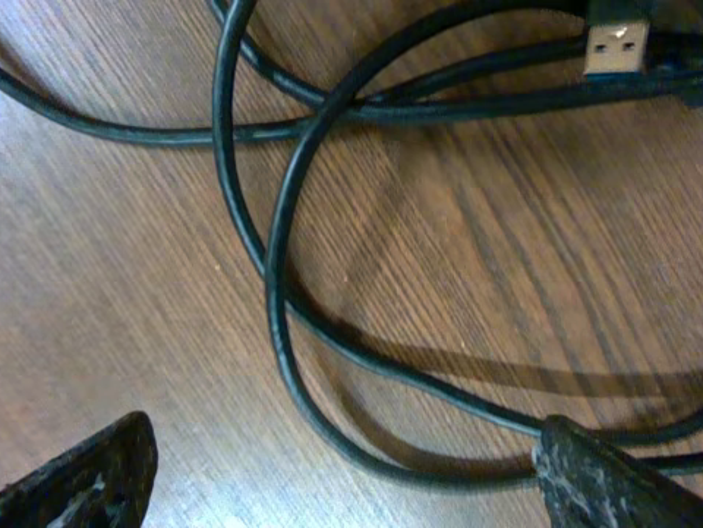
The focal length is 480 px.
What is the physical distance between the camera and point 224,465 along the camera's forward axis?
0.525 feet

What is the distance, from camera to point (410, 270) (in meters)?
0.15

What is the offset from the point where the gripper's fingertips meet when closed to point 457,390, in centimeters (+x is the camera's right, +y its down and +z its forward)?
(3.5, 0.6, 5.9)

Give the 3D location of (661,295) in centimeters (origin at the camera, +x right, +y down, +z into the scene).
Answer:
(9.9, 1.0, 15.1)

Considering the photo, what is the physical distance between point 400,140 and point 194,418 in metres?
0.11

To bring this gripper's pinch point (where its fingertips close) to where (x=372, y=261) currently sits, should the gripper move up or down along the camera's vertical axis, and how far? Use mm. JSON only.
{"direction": "up", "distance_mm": 35}

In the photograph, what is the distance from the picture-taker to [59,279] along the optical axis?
15.4 cm

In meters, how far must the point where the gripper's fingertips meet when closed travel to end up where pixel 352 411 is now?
0.06

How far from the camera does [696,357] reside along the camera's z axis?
0.502 ft

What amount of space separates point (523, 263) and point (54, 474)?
0.13 meters

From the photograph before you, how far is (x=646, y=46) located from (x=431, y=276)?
0.09 meters

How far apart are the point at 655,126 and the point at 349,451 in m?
0.14

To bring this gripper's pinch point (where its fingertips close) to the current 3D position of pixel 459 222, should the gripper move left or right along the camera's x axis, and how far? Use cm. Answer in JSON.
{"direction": "right", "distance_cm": 3.5}

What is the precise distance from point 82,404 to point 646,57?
0.680 feet

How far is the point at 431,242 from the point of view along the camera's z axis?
15.0cm

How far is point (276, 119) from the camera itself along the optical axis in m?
0.15

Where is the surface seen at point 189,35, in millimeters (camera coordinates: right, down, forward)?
(-50, -70, 145)

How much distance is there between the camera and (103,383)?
15.8 centimetres

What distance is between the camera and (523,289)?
15.1cm

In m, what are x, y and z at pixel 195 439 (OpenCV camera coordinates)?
(-0.053, 0.059, 0.159)

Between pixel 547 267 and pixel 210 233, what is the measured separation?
10.7 centimetres

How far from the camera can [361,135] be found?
147mm
